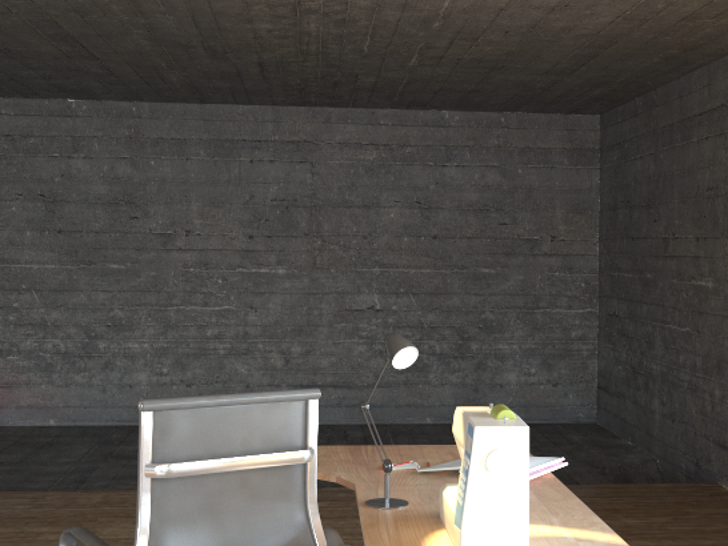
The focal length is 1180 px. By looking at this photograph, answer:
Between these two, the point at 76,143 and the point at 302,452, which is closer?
the point at 302,452

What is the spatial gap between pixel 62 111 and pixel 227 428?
7.36 metres

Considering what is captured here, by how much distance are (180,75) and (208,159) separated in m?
1.63

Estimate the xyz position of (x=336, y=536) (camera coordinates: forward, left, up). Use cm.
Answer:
(285, 6, -63)

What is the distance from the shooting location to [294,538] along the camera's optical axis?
2799 mm

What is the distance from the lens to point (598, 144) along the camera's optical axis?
977 cm

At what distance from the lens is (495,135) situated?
31.9 feet

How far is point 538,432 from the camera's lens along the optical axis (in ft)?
30.5

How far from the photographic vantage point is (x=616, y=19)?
18.8 ft

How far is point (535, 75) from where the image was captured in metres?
7.64

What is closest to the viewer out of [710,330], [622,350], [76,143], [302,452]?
[302,452]

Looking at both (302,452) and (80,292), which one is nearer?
(302,452)

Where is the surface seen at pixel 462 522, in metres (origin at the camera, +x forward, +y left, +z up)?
(2.31, -0.19, -0.49)

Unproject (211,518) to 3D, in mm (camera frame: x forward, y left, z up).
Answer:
(2703, 339, -550)

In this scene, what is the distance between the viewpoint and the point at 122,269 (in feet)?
31.6

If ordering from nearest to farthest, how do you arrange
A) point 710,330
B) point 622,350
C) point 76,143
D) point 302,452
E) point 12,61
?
point 302,452
point 710,330
point 12,61
point 622,350
point 76,143

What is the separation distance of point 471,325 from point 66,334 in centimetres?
325

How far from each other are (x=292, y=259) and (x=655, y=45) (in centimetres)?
408

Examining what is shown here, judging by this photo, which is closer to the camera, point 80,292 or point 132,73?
point 132,73

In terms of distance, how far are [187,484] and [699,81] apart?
5.41 m

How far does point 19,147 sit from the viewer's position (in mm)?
9578

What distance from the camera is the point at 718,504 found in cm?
626

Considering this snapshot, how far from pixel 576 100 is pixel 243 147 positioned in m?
2.73
